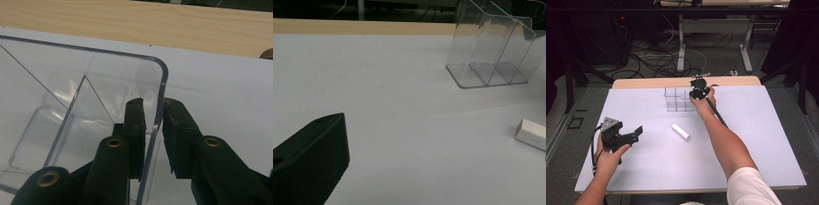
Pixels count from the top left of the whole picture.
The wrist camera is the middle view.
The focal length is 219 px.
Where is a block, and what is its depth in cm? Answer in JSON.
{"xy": [531, 133], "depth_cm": 24.4}
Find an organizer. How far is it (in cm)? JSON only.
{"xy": [494, 49], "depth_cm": 27.2}
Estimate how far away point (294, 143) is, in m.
0.07
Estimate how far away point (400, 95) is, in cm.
27.0
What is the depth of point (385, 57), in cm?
32.1
